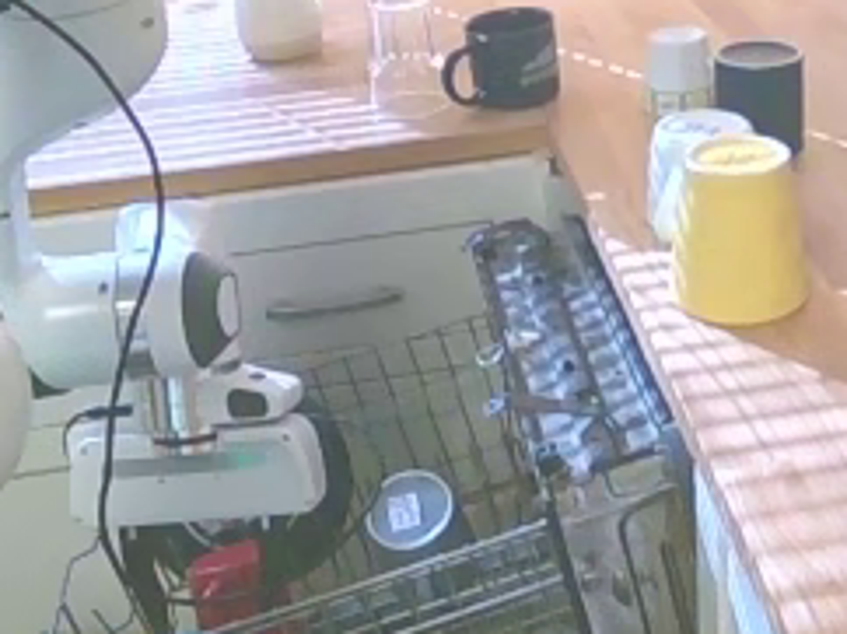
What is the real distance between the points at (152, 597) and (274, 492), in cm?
13.8
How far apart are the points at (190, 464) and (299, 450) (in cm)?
9.1
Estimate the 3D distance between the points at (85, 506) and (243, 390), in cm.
16.7
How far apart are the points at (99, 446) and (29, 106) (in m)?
0.34
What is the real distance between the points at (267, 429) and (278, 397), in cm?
2.6
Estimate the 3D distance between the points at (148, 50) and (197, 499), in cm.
39.6
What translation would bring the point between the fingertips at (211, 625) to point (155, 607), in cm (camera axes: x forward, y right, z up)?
-0.8, -4.2, 1.7
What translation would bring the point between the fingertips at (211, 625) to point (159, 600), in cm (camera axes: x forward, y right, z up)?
-0.2, -4.2, 2.0
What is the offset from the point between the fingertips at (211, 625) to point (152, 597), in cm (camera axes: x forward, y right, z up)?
-0.9, -4.5, 2.5
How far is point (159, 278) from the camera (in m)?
0.97
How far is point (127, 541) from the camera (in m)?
1.10
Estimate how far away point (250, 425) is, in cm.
106.9
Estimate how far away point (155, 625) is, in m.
1.10
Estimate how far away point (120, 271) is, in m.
0.97
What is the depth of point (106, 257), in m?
0.99
